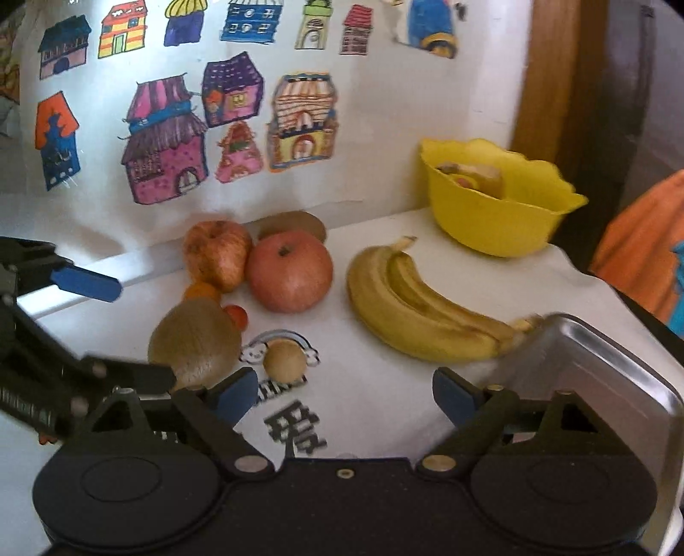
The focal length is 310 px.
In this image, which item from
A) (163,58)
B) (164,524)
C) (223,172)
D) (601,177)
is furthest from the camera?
(601,177)

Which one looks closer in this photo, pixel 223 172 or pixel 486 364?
pixel 486 364

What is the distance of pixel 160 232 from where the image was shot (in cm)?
25.8

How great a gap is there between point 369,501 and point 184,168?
28.9cm

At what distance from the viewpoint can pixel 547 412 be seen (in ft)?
0.221

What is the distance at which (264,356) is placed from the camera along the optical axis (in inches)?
8.24

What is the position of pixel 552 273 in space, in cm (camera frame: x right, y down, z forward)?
(27.4, -2.8, 35.8)

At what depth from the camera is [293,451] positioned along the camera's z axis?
0.566 feet

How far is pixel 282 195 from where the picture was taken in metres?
0.326

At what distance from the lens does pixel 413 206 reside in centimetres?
46.6

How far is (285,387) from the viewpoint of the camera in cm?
20.9

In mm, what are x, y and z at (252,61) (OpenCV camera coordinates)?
(-84, -209, 222)

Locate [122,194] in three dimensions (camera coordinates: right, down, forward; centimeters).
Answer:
(-19.6, -8.7, 22.0)

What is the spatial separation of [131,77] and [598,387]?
0.481 meters

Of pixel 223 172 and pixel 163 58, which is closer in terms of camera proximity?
pixel 163 58

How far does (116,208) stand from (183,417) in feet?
0.808

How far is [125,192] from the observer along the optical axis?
0.727ft

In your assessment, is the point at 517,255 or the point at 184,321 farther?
the point at 517,255

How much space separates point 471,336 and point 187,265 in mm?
232

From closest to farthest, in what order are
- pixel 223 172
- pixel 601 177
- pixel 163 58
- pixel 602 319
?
pixel 163 58
pixel 223 172
pixel 602 319
pixel 601 177

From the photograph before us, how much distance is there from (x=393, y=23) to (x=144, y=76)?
0.889 ft

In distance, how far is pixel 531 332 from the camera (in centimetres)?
25.6

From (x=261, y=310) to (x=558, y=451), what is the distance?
245mm
